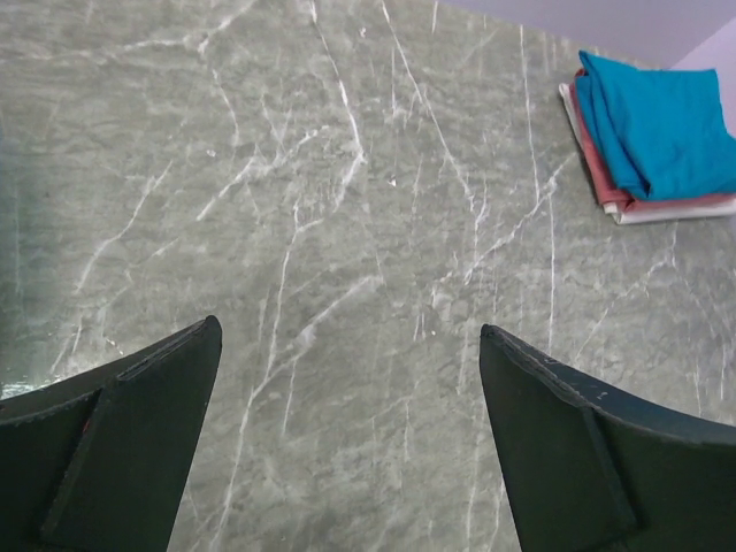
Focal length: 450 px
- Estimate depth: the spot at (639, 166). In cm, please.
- 53 cm or so.
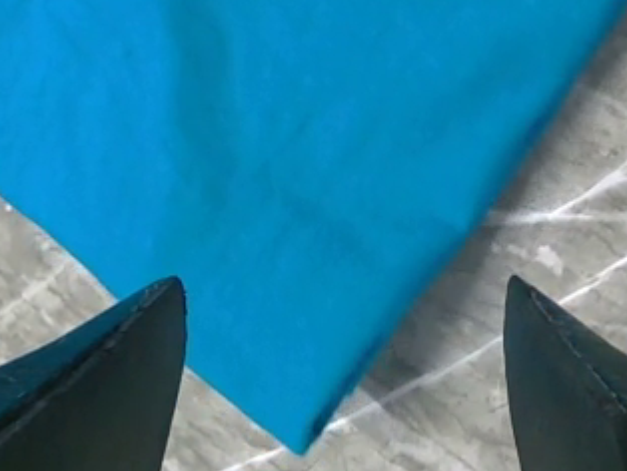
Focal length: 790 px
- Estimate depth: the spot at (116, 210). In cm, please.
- 26 cm or so.
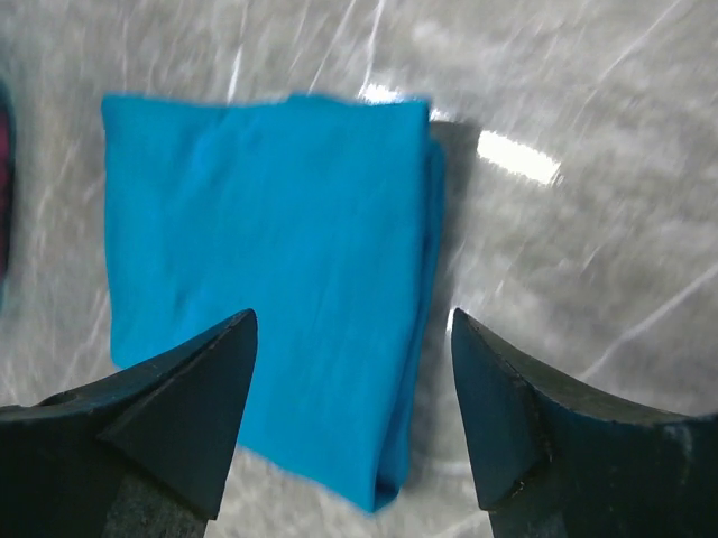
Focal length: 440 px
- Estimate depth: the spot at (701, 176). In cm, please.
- 15 cm or so.
